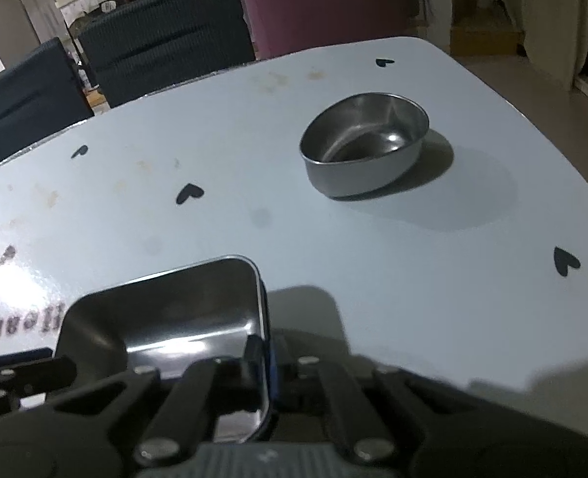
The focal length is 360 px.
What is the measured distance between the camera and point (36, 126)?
0.704m

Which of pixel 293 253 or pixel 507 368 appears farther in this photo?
pixel 293 253

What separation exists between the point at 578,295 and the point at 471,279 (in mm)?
88

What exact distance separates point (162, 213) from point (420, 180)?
21.2 centimetres

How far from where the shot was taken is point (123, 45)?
2.084ft

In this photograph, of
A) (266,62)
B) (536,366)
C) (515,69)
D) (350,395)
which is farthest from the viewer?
(515,69)

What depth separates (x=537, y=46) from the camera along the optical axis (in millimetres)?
1758

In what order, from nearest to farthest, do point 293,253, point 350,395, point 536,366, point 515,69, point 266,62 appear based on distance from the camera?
point 350,395 → point 536,366 → point 293,253 → point 266,62 → point 515,69

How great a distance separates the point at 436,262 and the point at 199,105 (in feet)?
1.017

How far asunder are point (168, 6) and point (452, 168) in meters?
0.660

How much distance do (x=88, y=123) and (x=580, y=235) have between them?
0.568m

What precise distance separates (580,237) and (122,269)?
362mm

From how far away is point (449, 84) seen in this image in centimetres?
35.9

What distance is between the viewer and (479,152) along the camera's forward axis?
0.286m

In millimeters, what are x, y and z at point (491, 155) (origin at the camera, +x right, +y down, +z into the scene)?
(175, -75, 283)

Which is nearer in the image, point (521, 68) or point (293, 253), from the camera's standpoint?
point (293, 253)

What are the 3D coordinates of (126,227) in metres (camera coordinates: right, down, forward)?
(-0.142, -0.011, 0.288)

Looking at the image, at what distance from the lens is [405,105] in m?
0.267

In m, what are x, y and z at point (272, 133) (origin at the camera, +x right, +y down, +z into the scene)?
(-0.020, -0.100, 0.335)

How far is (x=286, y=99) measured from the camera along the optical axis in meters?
0.370

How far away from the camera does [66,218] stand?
0.311m

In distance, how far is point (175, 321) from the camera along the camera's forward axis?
0.614ft
